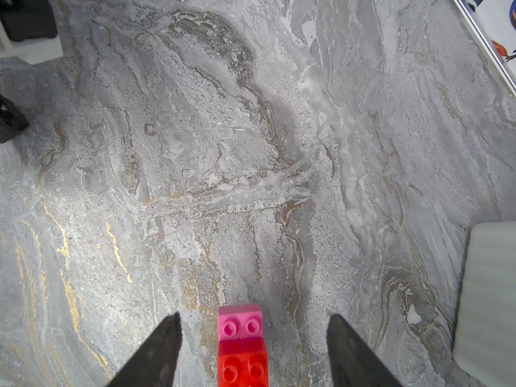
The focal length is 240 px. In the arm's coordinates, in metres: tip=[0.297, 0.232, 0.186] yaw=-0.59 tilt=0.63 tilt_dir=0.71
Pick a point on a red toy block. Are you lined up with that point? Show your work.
Red toy block: at (244, 369)
Where the gripper would land if lowered vertically: (226, 264)
Gap right in the image ≈ 0.005 m
Gap up in the image ≈ -0.049 m
Image right, in the arm's axes = (cos(yaw), sin(yaw)) = (cos(-0.59), sin(-0.59)) = (0.831, -0.556)
Image up, in the arm's axes = (-sin(yaw), cos(yaw)) = (0.556, 0.831)
Move = gap right × image right + gap up × image up = 0.005 × (0.831, -0.556) + (-0.049) × (0.556, 0.831) = (-0.023, -0.043) m
Goal = tip + move = (0.297, 0.232) + (-0.023, -0.043) = (0.274, 0.189) m
Distance to move = √((-0.023)² + (-0.043)²) = 0.049 m
Lined up (within 0.02 m)? 0.049 ≥ 0.02, so no
